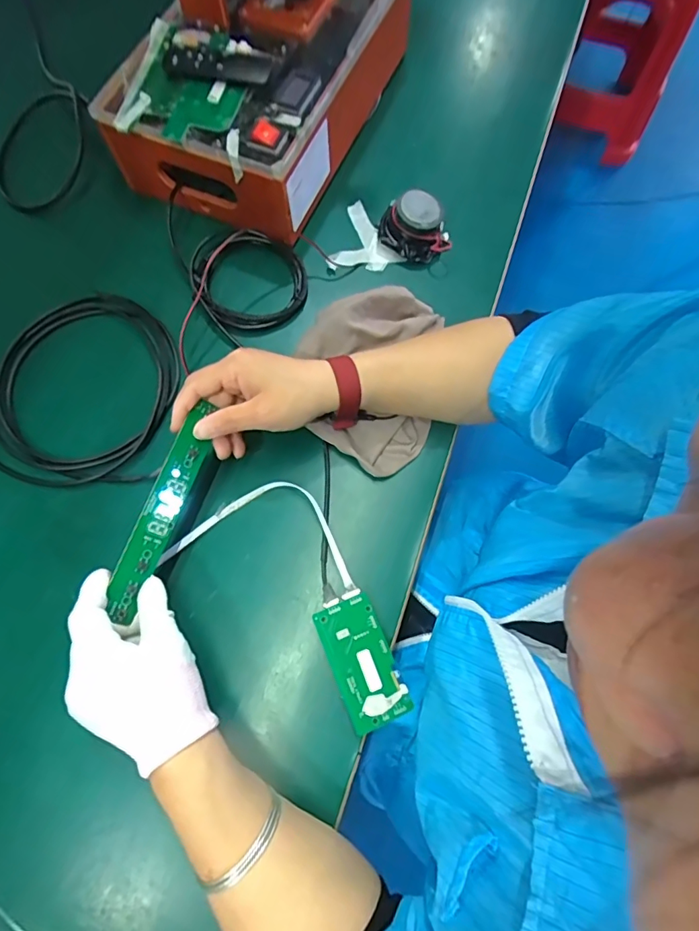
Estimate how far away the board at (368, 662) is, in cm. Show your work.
Endpoints: (334, 600), (386, 724)
True span ≈ 10.8 cm
Span in pixels = √((386 − 334)² + (724 − 600)²) = 134 px
Focal length ≈ 490 px
Depth = focal length × true span / span in pixels = 490 × 10.8 / 134 = 39.5 cm
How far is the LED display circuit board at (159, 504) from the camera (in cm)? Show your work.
Endpoints: (214, 407), (113, 624)
True span ≈ 18.4 cm
Span in pixels = √((214 − 113)² + (624 − 407)²) = 239 px
Depth = focal length × true span / span in pixels = 490 × 18.4 / 239 = 37.7 cm
